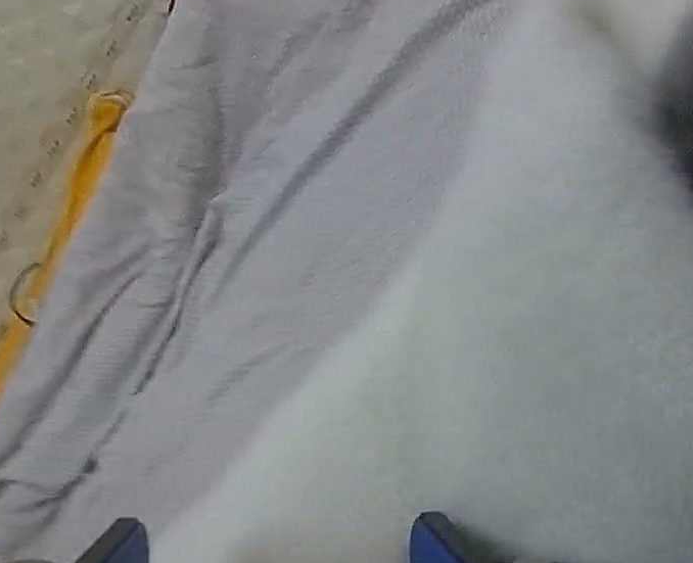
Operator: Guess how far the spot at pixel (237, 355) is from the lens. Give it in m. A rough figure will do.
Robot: 0.52 meters
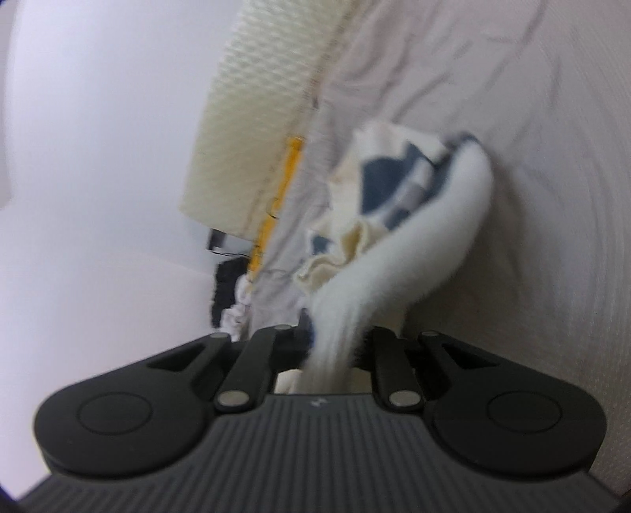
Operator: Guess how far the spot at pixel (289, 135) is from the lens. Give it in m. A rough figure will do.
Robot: 1.07 meters
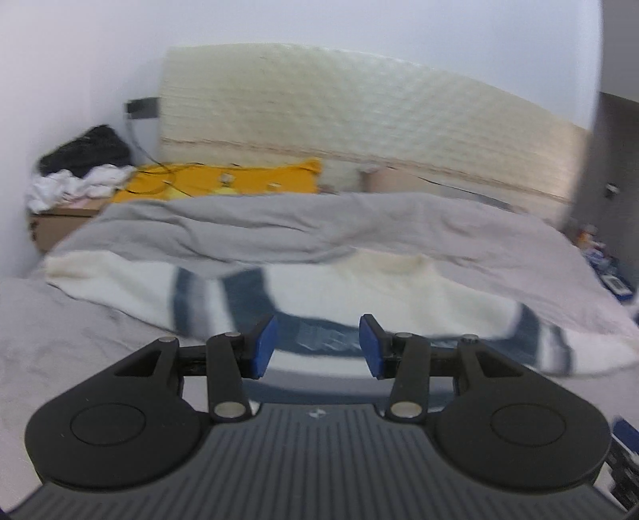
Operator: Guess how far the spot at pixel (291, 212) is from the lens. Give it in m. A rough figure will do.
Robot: 0.72 meters
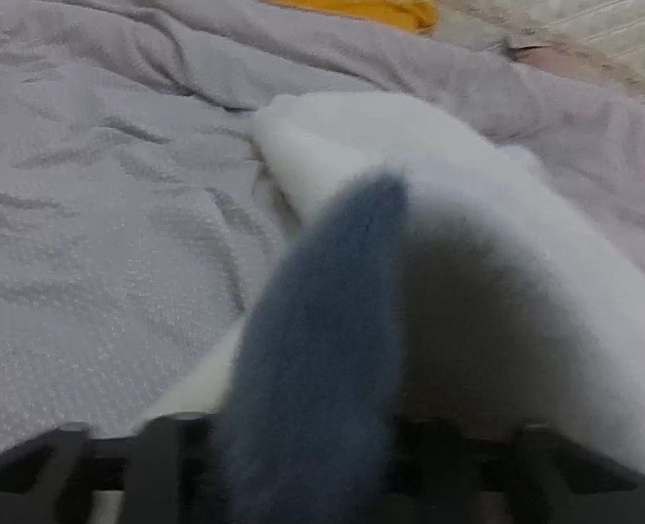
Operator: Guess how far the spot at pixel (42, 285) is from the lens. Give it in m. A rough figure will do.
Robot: 0.22 meters
